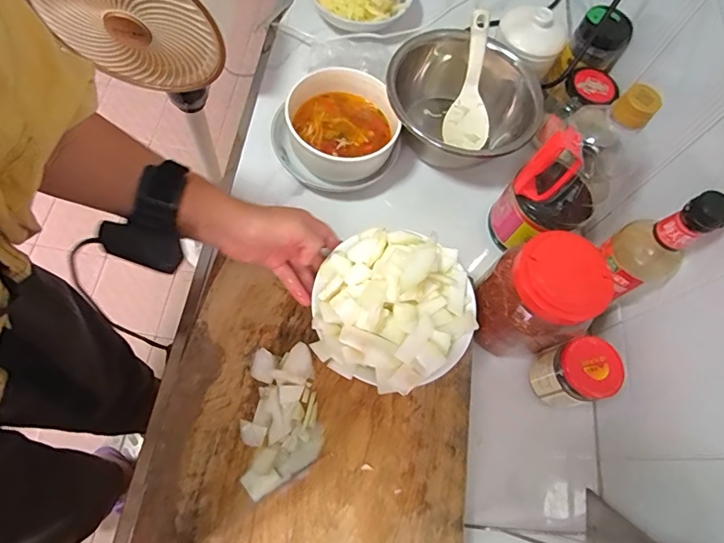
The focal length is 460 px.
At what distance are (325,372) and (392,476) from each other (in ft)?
0.415

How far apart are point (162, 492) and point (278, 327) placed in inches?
7.54

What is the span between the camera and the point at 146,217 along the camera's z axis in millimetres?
403

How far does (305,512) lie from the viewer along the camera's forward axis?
0.452 metres

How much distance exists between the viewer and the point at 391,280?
1.503ft

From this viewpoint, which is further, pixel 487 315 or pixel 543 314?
pixel 487 315

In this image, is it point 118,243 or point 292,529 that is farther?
point 292,529

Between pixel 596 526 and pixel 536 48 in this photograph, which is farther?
pixel 536 48

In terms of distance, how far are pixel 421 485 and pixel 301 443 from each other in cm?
13.0

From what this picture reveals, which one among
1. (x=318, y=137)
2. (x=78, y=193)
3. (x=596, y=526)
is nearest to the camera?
(x=78, y=193)

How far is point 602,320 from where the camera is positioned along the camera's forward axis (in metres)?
0.566

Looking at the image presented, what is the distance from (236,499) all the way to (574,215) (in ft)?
1.509

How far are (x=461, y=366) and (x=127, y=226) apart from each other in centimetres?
36.8

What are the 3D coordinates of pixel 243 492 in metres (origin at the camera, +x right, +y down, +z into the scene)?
(-0.117, 0.216, 0.448)

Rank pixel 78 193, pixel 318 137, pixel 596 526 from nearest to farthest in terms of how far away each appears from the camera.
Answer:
pixel 78 193
pixel 596 526
pixel 318 137

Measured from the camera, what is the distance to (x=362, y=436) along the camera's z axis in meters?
0.482

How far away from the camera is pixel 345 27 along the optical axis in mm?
721

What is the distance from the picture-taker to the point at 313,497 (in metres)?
0.458

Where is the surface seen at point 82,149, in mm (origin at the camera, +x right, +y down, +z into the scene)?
(-228, -100, 373)

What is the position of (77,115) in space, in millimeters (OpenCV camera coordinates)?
(-224, -122, 359)

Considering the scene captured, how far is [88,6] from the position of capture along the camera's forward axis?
0.530 meters

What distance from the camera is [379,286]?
1.498 feet

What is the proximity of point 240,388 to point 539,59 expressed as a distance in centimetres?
60.4
